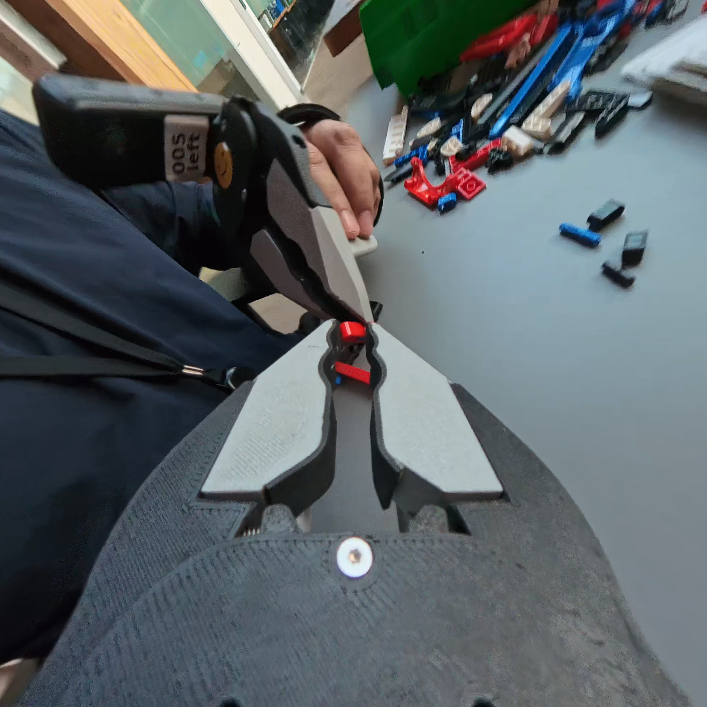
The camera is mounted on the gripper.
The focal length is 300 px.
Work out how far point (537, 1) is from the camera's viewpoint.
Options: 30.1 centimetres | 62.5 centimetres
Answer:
30.1 centimetres
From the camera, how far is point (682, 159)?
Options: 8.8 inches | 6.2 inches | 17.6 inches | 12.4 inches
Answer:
6.2 inches
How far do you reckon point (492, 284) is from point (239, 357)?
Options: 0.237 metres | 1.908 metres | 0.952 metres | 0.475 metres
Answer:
0.237 metres
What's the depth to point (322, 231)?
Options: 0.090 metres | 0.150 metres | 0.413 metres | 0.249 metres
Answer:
0.150 metres
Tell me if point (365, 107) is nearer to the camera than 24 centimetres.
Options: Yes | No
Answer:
No
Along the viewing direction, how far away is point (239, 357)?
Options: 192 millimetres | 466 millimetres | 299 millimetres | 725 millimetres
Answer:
299 millimetres
